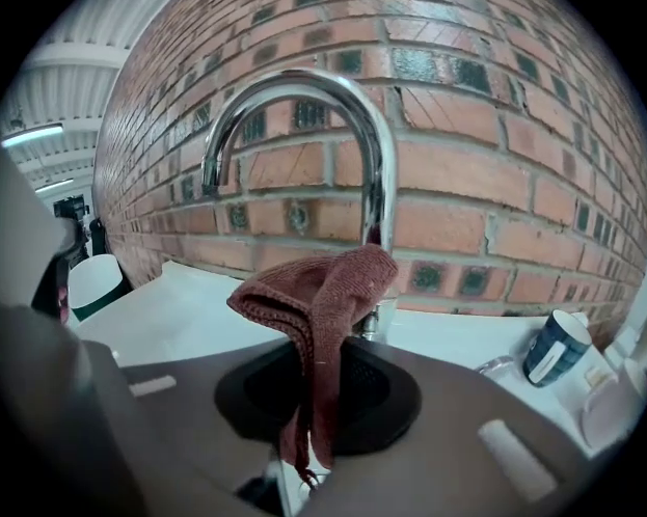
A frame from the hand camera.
the surface at (x=463, y=282) depth from viewpoint: 15.4 cm
the chrome arched faucet at pixel (x=377, y=152) distance to camera: 7.5 cm
proximity winner the surface at (x=391, y=243) vs the surface at (x=379, y=369): the surface at (x=379, y=369)
deeper object, the surface at (x=436, y=230) vs the surface at (x=278, y=218): the surface at (x=278, y=218)
